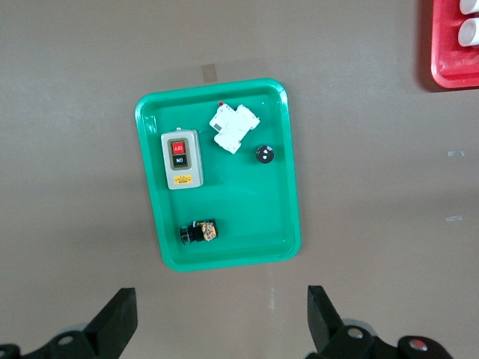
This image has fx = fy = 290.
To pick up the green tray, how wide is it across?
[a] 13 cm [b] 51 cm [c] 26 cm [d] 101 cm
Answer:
c
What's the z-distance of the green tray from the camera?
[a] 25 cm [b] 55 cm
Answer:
b
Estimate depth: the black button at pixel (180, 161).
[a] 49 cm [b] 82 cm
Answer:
a
